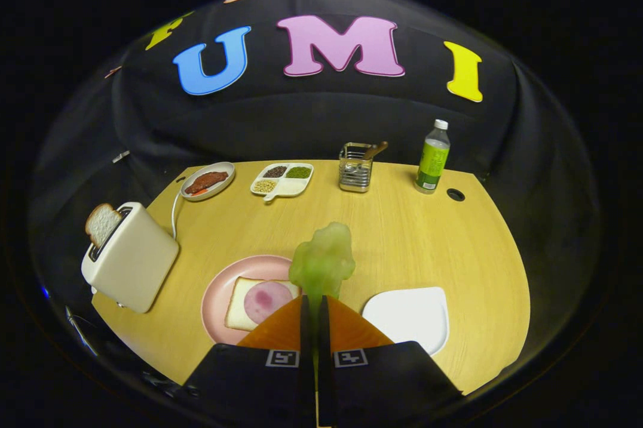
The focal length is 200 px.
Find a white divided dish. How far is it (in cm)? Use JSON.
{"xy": [282, 179], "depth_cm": 54.8}
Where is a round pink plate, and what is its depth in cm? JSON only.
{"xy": [216, 291], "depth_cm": 28.9}
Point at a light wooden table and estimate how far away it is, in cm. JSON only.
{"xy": [407, 237], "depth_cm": 36.7}
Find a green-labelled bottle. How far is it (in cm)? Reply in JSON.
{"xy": [432, 159], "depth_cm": 38.3}
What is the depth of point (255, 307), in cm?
25.2
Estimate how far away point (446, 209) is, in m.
0.42
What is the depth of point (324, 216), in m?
0.44
